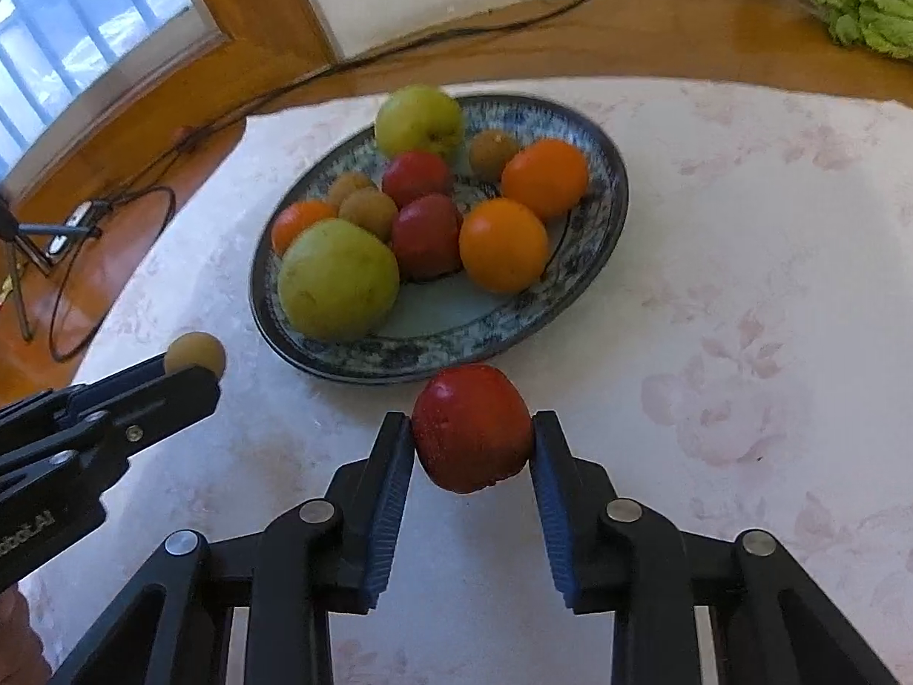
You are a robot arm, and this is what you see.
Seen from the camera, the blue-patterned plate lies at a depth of 0.172 m.
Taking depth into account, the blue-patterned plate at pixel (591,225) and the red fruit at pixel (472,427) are 0.099 m apart.
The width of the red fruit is 0.030 m.
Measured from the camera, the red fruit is 0.107 m away.
